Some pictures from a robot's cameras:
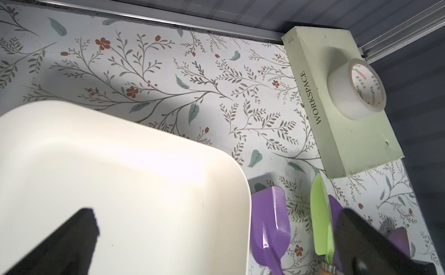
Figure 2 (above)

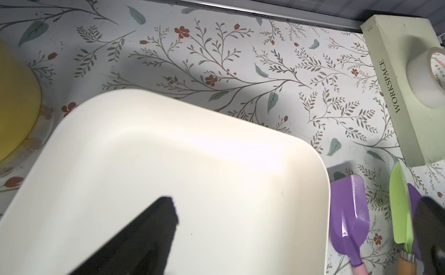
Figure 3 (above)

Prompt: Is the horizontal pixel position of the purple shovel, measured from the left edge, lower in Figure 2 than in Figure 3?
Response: yes

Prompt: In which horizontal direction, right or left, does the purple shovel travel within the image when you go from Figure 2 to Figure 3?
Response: right

